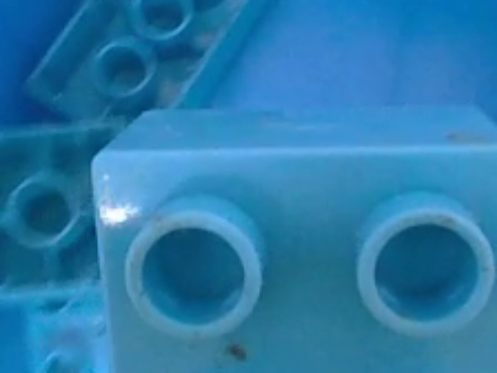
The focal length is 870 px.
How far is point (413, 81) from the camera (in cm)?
22.3
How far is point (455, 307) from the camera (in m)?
0.063
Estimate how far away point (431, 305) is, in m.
0.064
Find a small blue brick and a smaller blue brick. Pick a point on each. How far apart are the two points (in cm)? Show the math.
Small blue brick: pixel (69, 354), depth ~ 18.3 cm
Smaller blue brick: pixel (21, 180), depth ~ 16.7 cm
Offset across the image ~ 3.6 cm
Depth offset = 18.3 - 16.7 = 1.6 cm
Distance = sqrt(offset across the image**2 + depth offset**2) = sqrt(3.6**2 + 1.6**2) = 3.9 cm
